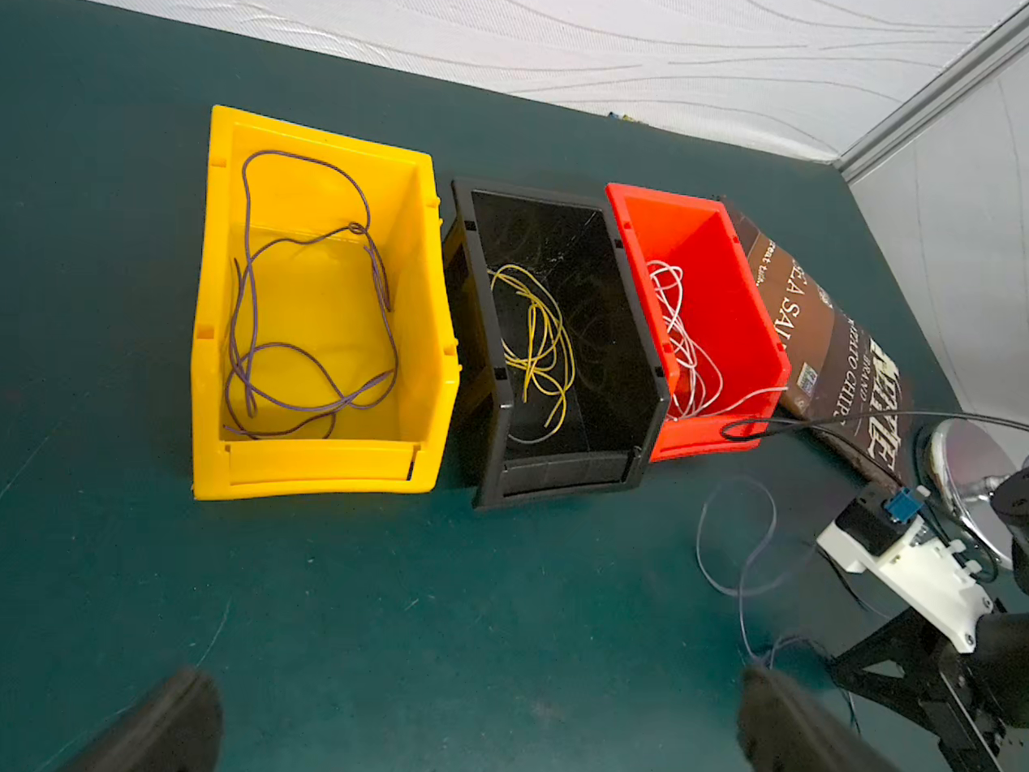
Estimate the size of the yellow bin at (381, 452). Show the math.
Physical size: about 18.2 cm
Edges: (325, 132), (325, 492)
Size in the image = 492 - 132 = 360 px
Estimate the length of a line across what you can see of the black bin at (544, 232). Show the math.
Physical size: about 18.1 cm
Edges: (545, 192), (569, 493)
Size in the image = sqrt((569 - 545)^2 + (493 - 192)^2) = 302 px
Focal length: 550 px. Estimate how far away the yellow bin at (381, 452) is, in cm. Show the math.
Depth = focal length * physical size / size in the image = 550 * 18.2 / 360 = 27.8 cm
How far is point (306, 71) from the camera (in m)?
0.415
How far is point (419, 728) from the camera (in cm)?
28.0
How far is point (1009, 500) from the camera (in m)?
0.283
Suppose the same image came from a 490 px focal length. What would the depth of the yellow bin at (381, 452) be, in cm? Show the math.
Depth = focal length * physical size / size in the image = 490 * 18.2 / 360 = 24.8 cm
